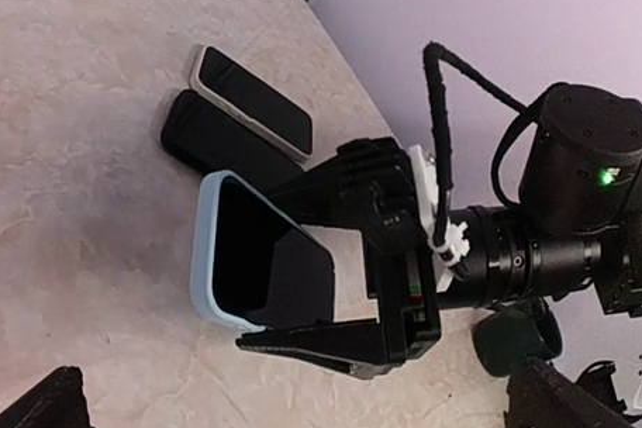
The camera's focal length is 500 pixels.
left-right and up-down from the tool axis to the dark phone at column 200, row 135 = Left by 8 centimeters and down by 8 centimeters.
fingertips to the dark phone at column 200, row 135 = 33 centimeters.
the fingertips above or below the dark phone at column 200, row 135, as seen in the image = Below.
